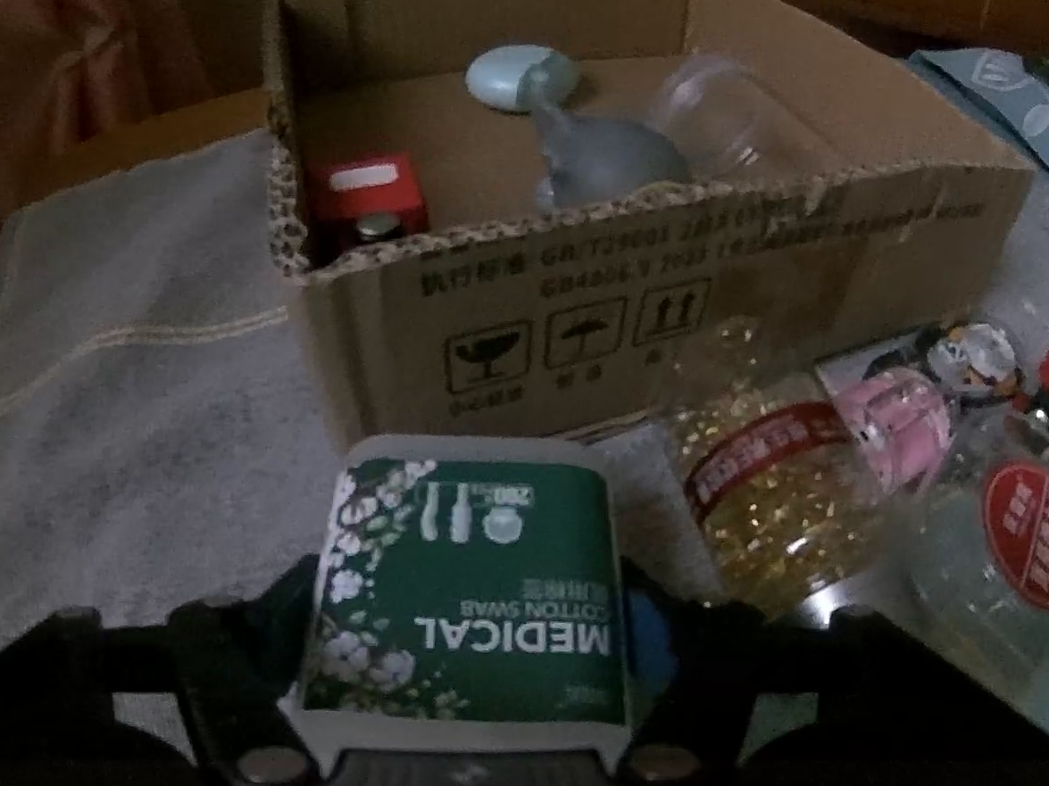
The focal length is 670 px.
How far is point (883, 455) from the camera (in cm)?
15.8
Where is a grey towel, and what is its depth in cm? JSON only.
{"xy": [118, 383], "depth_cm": 20.2}
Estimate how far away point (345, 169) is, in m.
0.170
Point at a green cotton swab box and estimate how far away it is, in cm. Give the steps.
Position in the image: (476, 598)
Edge pixels: (313, 594), (621, 594)
Apparent size = 621 - 313 = 308 px
True size ≈ 5.6 cm
Depth = focal length * true size / apparent size = 670 * 5.6 / 308 = 12.2 cm
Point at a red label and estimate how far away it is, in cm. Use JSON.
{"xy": [1028, 561], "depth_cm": 11.6}
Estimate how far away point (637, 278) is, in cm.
14.5
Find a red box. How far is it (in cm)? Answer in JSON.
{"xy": [369, 192], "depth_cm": 16.1}
